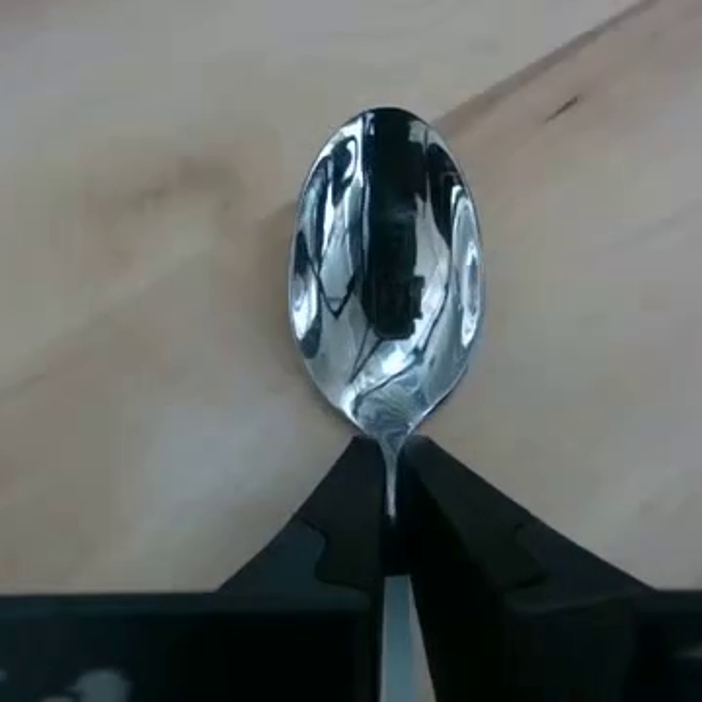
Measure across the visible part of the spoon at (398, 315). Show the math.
Physical size ≈ 3.2 cm
Opposite edges: (291, 315), (478, 315)
Size in the image = 478 - 291 = 187 px
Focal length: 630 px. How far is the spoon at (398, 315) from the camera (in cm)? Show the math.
Distance = focal length * physical size / size in the image = 630 * 3.2 / 187 = 10.8 cm
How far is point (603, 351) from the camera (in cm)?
12.6
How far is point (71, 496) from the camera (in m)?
0.11
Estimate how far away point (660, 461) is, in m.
0.12
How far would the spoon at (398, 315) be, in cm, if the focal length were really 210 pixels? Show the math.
Distance = focal length * physical size / size in the image = 210 * 3.2 / 187 = 3.6 cm
